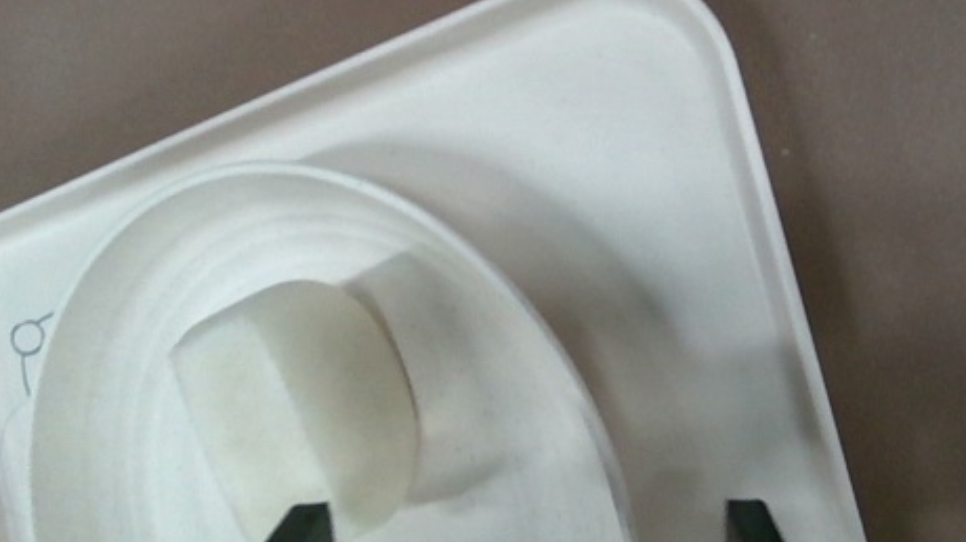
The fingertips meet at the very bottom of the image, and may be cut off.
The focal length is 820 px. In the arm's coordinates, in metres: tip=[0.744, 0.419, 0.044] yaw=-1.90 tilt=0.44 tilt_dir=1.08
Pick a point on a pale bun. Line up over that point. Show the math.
Pale bun: pixel (305, 398)
Spot straight below the gripper: (604, 467)
Offset right in the picture ~ -0.063 m
Offset up in the picture ~ 0.020 m
Picture right, in the arm's axes = (cos(yaw), sin(yaw)) = (cos(-1.90), sin(-1.90)) = (-0.323, -0.946)
Picture up, in the arm's axes = (-sin(yaw), cos(yaw)) = (0.946, -0.323)
Move = offset right * picture right + offset up * picture up = -0.063 * (-0.323, -0.946) + 0.020 * (0.946, -0.323) = (0.039, 0.053) m
Target = tip + move = (0.744, 0.419) + (0.039, 0.053) = (0.783, 0.472) m
Length of the move = sqrt(0.039**2 + 0.053**2) = 0.066 m
Lined up already (within 0.02 m)? 0.066 >= 0.02, so no
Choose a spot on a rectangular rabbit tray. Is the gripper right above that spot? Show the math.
Rectangular rabbit tray: pixel (641, 103)
Spot straight below the gripper: (604, 467)
Offset right in the picture ~ 0.010 m
Offset up in the picture ~ 0.088 m
Picture right, in the arm's axes = (cos(yaw), sin(yaw)) = (cos(-1.90), sin(-1.90)) = (-0.323, -0.946)
Picture up, in the arm's axes = (-sin(yaw), cos(yaw)) = (0.946, -0.323)
Move = offset right * picture right + offset up * picture up = 0.010 * (-0.323, -0.946) + 0.088 * (0.946, -0.323) = (0.080, -0.038) m
Target = tip + move = (0.744, 0.419) + (0.080, -0.038) = (0.824, 0.381) m
Length of the move = sqrt(0.080**2 + (-0.038)**2) = 0.089 m
Lined up (within 0.02 m)? 0.089 >= 0.02, so no
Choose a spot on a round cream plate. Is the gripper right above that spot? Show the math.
Round cream plate: pixel (534, 335)
Spot straight below the gripper: (604, 467)
Offset right in the picture ~ -0.018 m
Offset up in the picture ~ 0.032 m
Picture right, in the arm's axes = (cos(yaw), sin(yaw)) = (cos(-1.90), sin(-1.90)) = (-0.323, -0.946)
Picture up, in the arm's axes = (-sin(yaw), cos(yaw)) = (0.946, -0.323)
Move = offset right * picture right + offset up * picture up = -0.018 * (-0.323, -0.946) + 0.032 * (0.946, -0.323) = (0.036, 0.007) m
Target = tip + move = (0.744, 0.419) + (0.036, 0.007) = (0.780, 0.426) m
Length of the move = sqrt(0.036**2 + 0.007**2) = 0.037 m
Lined up (within 0.02 m)? 0.037 >= 0.02, so no
